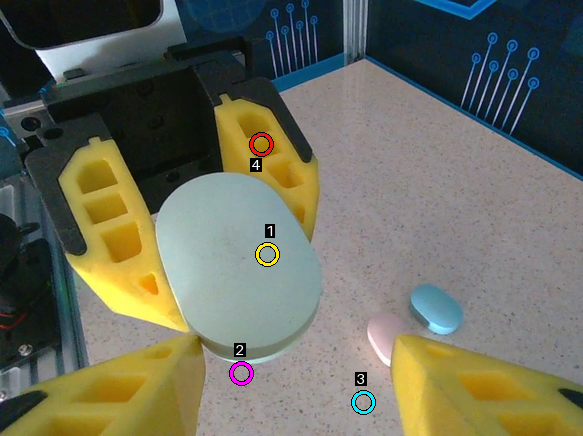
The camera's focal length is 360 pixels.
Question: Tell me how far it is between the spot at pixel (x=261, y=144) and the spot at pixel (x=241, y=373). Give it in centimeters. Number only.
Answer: 33.3

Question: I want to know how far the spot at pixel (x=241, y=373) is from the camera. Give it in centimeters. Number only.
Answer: 39.3

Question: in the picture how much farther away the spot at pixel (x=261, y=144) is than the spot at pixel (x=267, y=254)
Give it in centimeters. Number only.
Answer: 2.7

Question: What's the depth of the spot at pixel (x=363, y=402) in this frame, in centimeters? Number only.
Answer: 36.1

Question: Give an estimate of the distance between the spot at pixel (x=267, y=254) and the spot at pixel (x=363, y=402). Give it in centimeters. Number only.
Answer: 32.5

